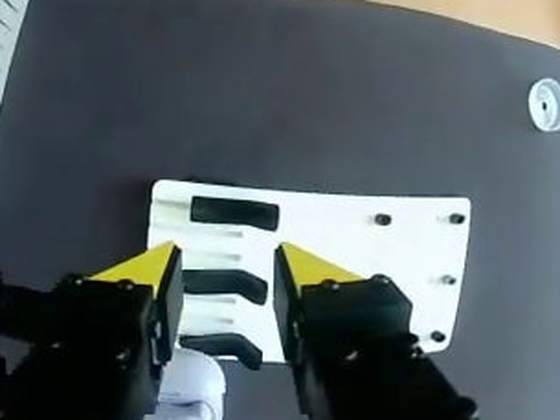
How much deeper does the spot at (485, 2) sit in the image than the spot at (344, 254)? Compared with the spot at (344, 254), the spot at (485, 2) is farther from the lens by 80.4 cm.
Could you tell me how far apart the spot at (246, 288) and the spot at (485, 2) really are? The real-world distance between the spot at (246, 288) and the spot at (485, 2) is approximately 140.1 cm.
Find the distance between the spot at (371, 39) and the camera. In camera coordinates, the spot at (371, 39) has a depth of 33.8 cm.
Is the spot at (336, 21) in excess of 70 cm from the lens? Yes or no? no
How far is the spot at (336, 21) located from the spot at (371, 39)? Measured point to point, the spot at (336, 21) and the spot at (371, 39) are 3.8 cm apart.
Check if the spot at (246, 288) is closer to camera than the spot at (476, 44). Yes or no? yes
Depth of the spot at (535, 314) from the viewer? Relative to the camera, the spot at (535, 314) sits at a depth of 38.7 cm.
